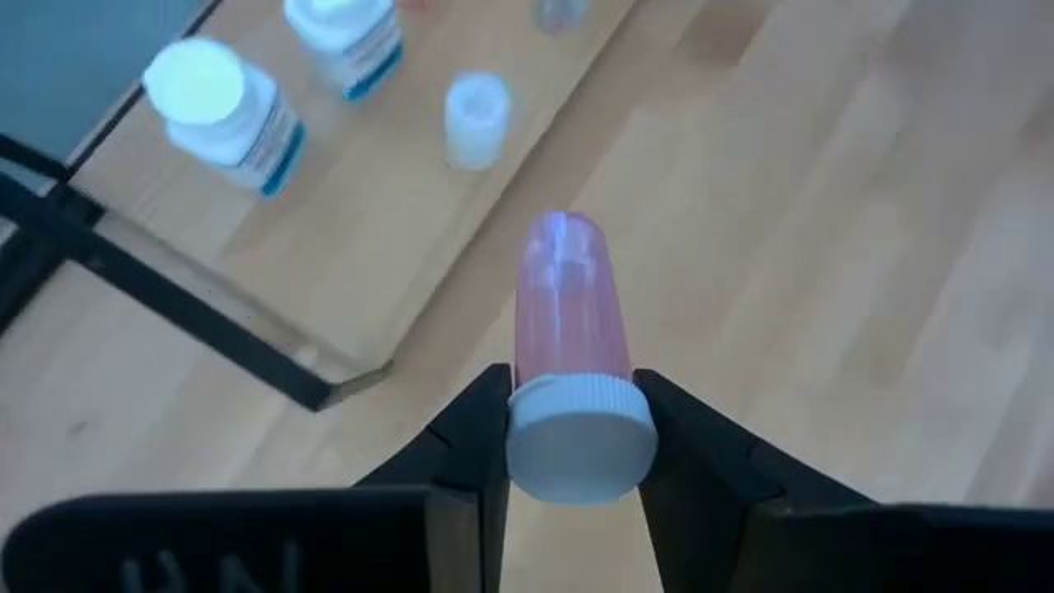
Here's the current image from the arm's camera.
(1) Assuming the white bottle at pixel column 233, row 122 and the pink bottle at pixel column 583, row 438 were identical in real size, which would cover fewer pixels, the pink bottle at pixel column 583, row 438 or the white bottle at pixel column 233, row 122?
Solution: the white bottle
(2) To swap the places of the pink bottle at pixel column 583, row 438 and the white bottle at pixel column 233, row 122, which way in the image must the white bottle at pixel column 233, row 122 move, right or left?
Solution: right
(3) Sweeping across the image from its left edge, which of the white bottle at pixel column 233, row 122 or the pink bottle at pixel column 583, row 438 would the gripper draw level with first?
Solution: the white bottle
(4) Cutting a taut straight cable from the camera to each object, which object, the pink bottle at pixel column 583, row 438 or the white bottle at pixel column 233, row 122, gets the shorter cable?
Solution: the pink bottle
